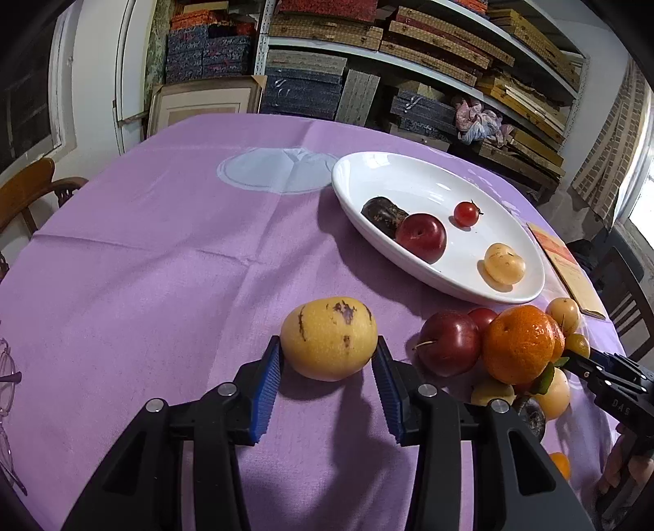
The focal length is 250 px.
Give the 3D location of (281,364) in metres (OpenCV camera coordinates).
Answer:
(-0.024, 0.044, 0.121)

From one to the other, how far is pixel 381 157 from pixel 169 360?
1.040ft

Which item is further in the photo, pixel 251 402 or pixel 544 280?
pixel 544 280

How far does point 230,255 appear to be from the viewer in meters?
0.18

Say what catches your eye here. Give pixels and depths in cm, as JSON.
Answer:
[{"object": "spotted yellow fruit", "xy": [329, 339], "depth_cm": 10.1}]

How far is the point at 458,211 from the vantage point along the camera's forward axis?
254 millimetres

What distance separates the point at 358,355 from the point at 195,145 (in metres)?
0.41

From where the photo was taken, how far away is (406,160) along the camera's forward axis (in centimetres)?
31.2

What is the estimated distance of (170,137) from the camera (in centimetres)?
35.7

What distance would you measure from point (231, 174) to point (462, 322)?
282 mm

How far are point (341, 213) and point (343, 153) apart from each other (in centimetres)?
19.3

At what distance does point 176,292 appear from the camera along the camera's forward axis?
0.480 feet

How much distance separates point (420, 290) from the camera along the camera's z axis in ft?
0.62

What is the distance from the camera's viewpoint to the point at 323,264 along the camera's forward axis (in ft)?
0.62

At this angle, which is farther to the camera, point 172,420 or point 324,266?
point 324,266

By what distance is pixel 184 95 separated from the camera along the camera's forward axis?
0.86 m

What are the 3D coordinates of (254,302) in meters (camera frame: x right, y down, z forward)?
(-0.047, 0.015, 0.155)

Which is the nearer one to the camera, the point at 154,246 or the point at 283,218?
the point at 154,246
